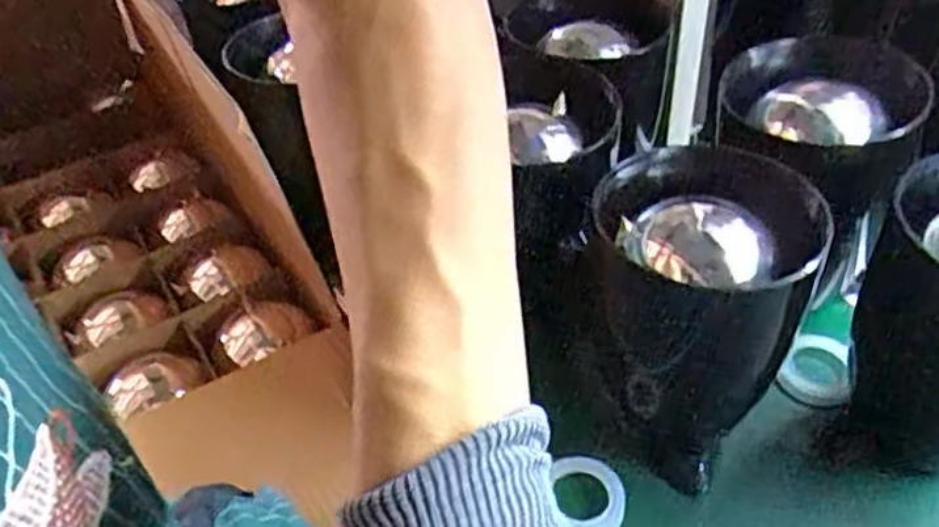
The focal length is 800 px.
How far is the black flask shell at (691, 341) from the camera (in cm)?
51.3
